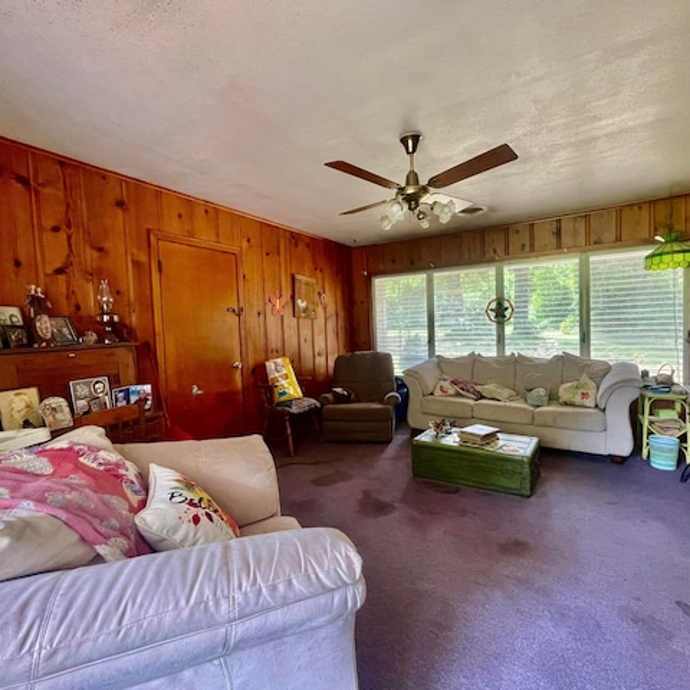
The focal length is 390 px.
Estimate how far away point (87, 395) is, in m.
2.475
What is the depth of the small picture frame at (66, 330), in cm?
251.4
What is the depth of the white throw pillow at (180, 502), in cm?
114.7
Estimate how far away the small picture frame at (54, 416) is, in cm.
221.5
